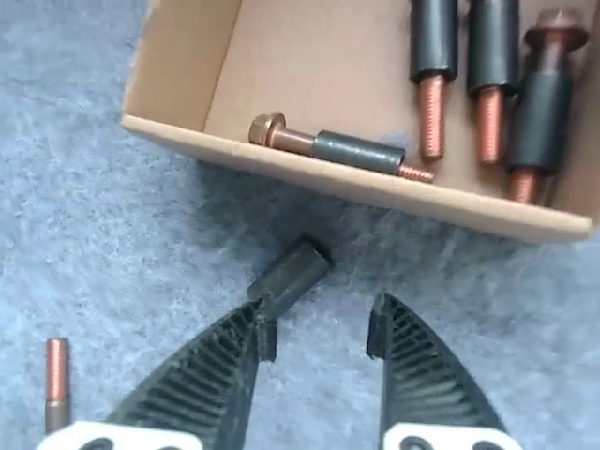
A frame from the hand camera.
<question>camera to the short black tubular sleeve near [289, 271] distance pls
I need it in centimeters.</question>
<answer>roughly 16.6 centimeters</answer>
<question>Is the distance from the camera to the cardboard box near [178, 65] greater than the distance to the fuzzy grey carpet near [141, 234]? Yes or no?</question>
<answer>no</answer>
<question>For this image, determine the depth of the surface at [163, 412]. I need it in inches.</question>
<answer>roughly 3.2 inches</answer>
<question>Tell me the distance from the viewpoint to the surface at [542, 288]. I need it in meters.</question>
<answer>roughly 0.155 meters</answer>
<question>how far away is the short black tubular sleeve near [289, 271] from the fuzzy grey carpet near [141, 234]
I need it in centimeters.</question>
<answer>roughly 8.3 centimeters</answer>
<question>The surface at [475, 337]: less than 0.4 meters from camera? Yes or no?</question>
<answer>yes</answer>
